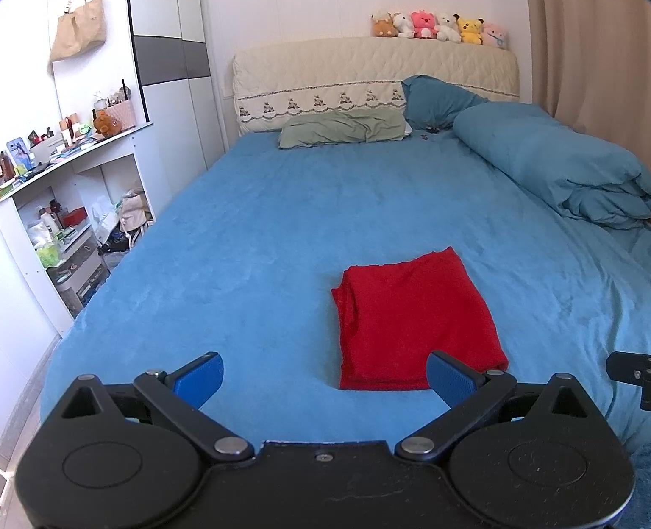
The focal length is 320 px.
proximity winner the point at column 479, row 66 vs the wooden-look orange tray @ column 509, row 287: No wooden-look orange tray visible.
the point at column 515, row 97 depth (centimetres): 153.2
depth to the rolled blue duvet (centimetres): 65.2
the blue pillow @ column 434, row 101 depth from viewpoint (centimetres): 148.8
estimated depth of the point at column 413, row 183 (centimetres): 90.0
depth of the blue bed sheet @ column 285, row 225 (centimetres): 74.4
